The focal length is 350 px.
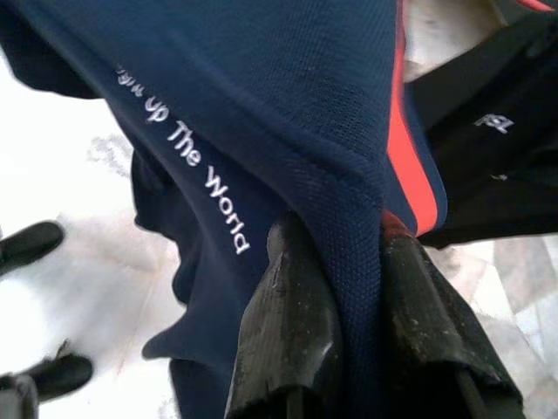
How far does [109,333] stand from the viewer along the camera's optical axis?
713mm

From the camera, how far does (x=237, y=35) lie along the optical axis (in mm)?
99

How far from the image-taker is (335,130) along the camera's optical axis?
7.2 cm

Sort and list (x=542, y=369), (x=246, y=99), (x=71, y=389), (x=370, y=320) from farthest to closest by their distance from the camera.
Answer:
1. (x=542, y=369)
2. (x=71, y=389)
3. (x=246, y=99)
4. (x=370, y=320)

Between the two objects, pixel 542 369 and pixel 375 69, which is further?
pixel 542 369

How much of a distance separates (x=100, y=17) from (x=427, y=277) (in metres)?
0.14

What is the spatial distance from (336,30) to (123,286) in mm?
784

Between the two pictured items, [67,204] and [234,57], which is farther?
[67,204]

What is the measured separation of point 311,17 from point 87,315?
0.80 meters

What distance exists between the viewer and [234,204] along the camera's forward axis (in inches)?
4.79

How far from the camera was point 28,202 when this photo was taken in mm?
760

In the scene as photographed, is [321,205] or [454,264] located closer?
[321,205]

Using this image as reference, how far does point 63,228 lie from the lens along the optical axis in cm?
75.6

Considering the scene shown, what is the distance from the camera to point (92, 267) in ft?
2.45

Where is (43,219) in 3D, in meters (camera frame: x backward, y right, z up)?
(-0.754, -0.515, -0.029)

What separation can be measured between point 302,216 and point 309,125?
20mm

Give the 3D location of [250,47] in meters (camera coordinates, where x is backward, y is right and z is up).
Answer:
(-0.094, -0.008, 0.043)

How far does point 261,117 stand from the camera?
0.08 metres

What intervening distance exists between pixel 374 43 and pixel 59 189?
0.88m

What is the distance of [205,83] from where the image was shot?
0.336 feet

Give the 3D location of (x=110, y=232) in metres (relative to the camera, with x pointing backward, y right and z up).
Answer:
(-0.779, -0.380, -0.059)

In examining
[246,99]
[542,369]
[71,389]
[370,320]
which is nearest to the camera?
[370,320]
